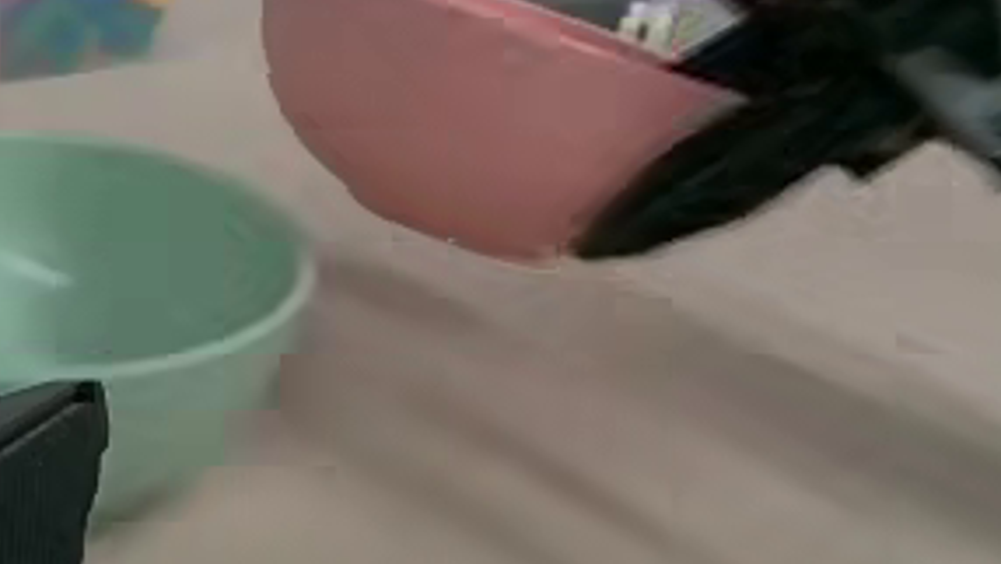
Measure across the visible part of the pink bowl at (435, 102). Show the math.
Physical size: about 9.8 cm
Endpoints: (264, 38), (631, 176)
Apparent size = sqrt((631 - 264)^2 + (176 - 38)^2) = 392 px
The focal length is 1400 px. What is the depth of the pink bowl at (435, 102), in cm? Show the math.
Depth = focal length * physical size / apparent size = 1400 * 9.8 / 392 = 35.0 cm
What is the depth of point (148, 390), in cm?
26.8
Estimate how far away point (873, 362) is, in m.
0.455
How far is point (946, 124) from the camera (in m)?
0.318
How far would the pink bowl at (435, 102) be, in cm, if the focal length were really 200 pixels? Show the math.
Depth = focal length * physical size / apparent size = 200 * 9.8 / 392 = 5.0 cm
